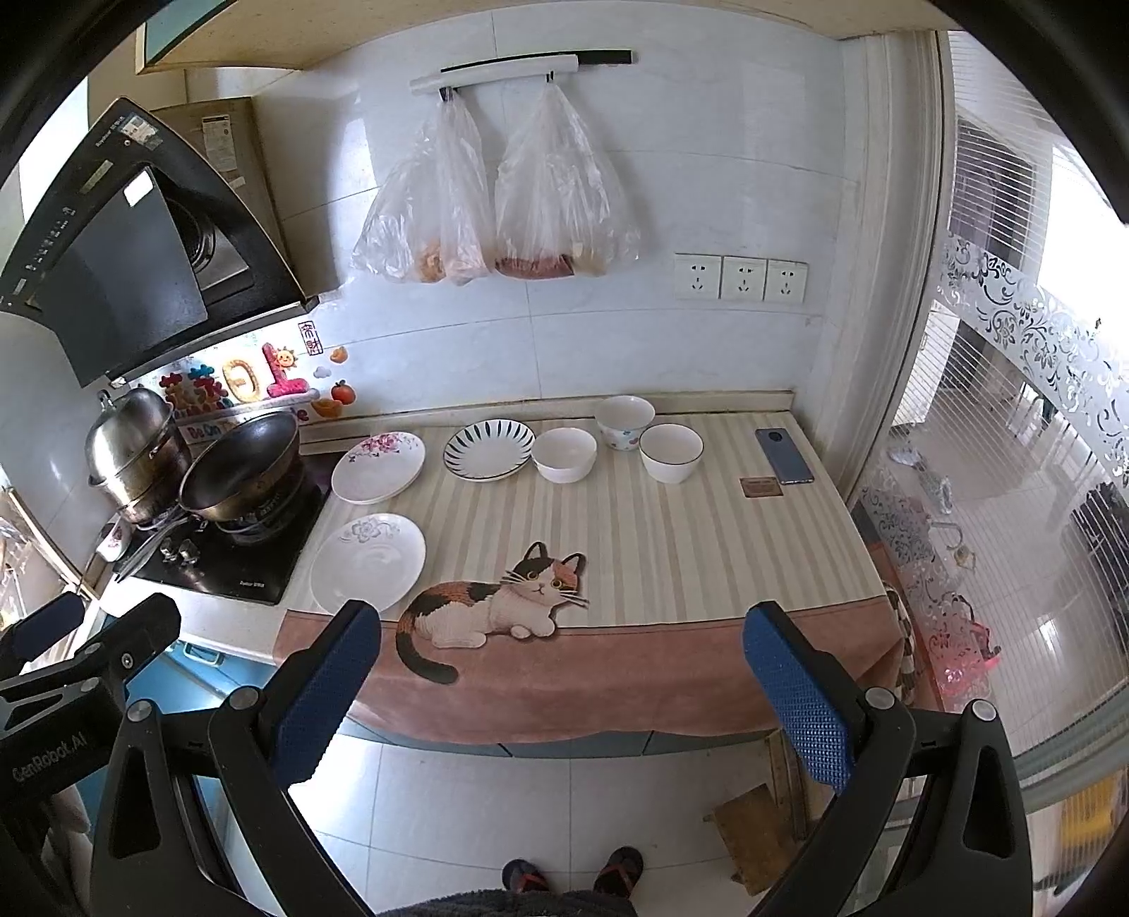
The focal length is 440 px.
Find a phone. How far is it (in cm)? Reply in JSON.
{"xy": [782, 453], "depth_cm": 77.5}
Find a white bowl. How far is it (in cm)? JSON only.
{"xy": [672, 450], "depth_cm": 80.7}
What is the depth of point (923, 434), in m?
0.692
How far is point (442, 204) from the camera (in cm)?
55.1
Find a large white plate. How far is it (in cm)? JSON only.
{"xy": [374, 559], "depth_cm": 67.8}
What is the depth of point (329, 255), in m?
0.658
